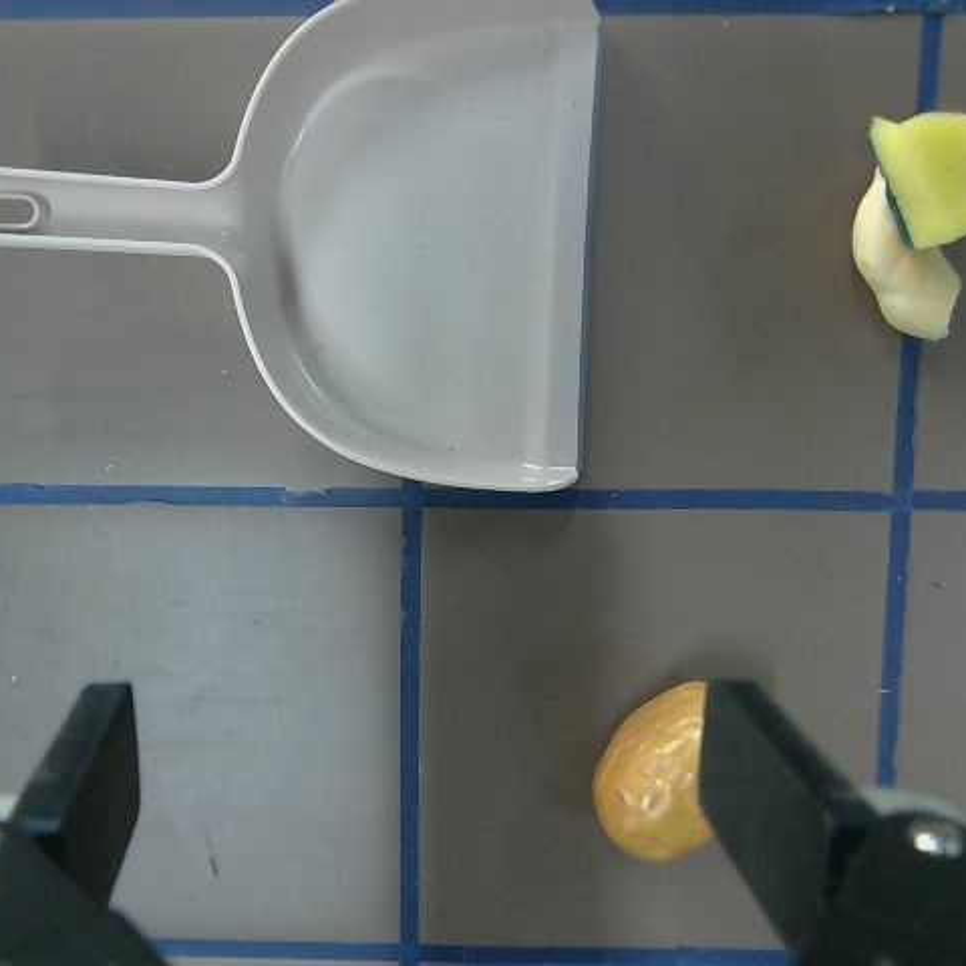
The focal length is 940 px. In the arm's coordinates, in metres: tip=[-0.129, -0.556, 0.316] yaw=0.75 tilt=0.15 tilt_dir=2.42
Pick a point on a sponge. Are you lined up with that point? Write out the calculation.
Sponge: pixel (926, 155)
Spot straight below the gripper: (399, 520)
Error right in the image ≈ 0.225 m
Error up in the image ≈ 0.158 m
Image right, in the arm's axes = (cos(yaw), sin(yaw)) = (cos(0.75), sin(0.75)) = (0.732, 0.682)
Image up, in the arm's axes = (-sin(yaw), cos(yaw)) = (-0.682, 0.732)
Move = error right · image right + error up · image up = 0.225 · (0.732, 0.682) + 0.158 · (-0.682, 0.732) = (0.057, 0.269) m
New position = tip + move = (-0.129, -0.556) + (0.057, 0.269) = (-0.072, -0.287) m
Length of the move = √(0.057² + 0.269²) = 0.275 m
Lined up (within 0.02 m)? 0.275 ≥ 0.02, so no
